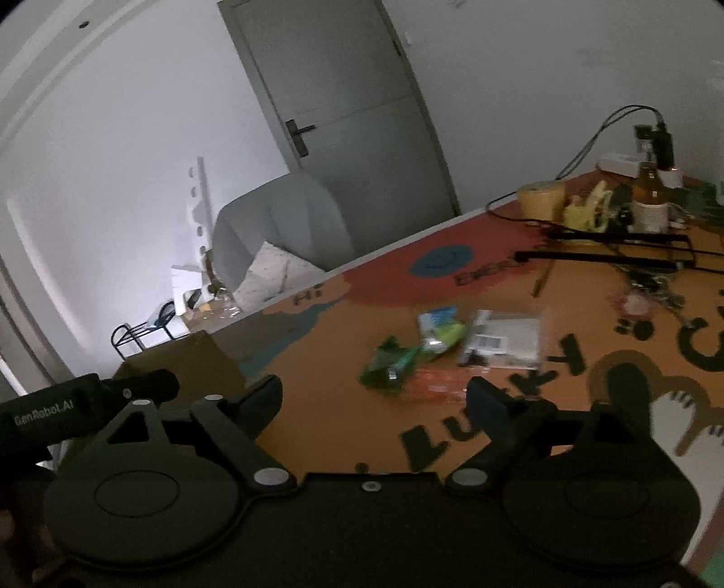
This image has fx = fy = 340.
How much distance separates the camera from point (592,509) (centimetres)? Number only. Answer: 4.0
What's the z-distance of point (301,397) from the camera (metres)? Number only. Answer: 0.344
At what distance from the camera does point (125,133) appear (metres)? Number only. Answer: 1.482
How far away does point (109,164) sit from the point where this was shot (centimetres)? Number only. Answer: 153.4
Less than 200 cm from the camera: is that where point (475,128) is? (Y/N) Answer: Y
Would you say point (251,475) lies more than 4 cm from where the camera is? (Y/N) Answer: Y
